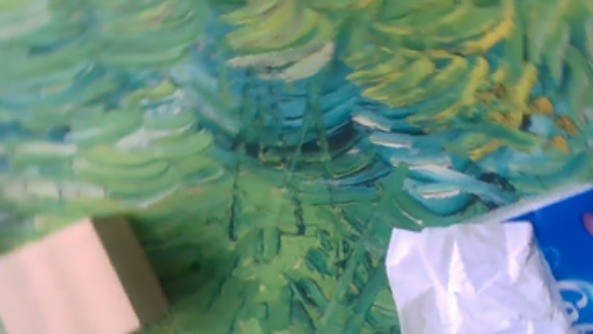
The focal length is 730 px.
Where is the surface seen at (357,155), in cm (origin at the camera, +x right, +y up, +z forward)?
(3.4, 0.6, 41.4)

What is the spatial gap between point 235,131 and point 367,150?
0.075 m

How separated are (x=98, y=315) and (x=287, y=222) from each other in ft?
0.361

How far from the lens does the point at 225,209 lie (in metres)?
0.419

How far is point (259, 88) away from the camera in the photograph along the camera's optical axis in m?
0.419

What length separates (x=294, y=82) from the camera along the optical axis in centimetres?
41.8

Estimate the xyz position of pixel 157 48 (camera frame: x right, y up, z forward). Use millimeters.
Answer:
(-76, 66, 423)

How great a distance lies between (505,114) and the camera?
1.340 feet

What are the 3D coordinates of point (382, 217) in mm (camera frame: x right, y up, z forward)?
(48, -29, 413)

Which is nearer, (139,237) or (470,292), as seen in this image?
(470,292)

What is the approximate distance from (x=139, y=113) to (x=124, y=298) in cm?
11.1

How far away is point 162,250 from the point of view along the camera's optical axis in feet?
1.380

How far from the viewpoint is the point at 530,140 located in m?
0.407

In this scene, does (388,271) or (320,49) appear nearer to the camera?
(388,271)

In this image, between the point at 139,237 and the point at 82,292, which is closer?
the point at 82,292

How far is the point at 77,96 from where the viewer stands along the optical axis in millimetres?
425

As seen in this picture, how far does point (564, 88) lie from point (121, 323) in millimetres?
266

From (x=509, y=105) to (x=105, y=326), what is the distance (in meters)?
0.242

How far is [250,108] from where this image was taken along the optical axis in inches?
16.49

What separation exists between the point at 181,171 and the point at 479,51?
0.181m

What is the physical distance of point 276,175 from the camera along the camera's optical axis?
0.417 m
